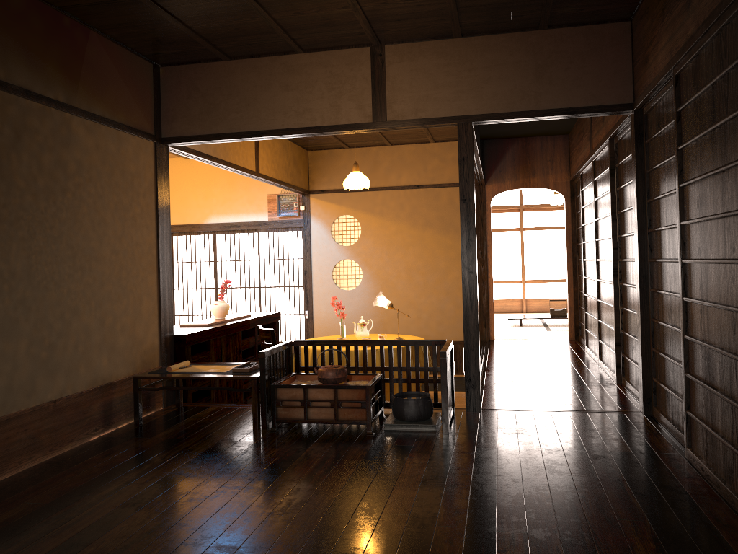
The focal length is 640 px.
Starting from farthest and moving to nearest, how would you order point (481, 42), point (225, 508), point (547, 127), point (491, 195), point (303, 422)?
point (491, 195), point (547, 127), point (481, 42), point (303, 422), point (225, 508)

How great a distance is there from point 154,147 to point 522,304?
29.0 ft

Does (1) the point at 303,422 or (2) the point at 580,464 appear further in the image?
(1) the point at 303,422

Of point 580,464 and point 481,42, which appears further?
point 481,42

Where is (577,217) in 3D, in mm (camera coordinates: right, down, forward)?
(2600, -511, 7962)

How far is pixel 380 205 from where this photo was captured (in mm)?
8509

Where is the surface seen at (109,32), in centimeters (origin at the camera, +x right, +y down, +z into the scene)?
(-170, -148, 420)

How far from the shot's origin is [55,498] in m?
2.95

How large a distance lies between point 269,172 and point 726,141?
17.4 feet

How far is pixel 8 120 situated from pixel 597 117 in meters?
4.68

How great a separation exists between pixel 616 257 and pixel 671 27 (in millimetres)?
2299

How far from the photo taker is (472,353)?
4.42 m

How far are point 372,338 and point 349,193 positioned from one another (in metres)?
2.58

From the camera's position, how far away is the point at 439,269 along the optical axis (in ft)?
27.4

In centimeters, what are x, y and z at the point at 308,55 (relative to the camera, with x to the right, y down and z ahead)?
(-44, -148, 467)

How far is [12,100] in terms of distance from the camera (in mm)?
3415

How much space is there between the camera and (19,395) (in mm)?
3397

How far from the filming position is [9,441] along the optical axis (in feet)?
10.8

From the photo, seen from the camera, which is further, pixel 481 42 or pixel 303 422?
pixel 481 42

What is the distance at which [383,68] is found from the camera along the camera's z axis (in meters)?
4.55

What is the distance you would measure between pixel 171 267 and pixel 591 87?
3340 mm

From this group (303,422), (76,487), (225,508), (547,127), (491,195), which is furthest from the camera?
(491,195)

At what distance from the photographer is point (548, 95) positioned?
14.2 feet
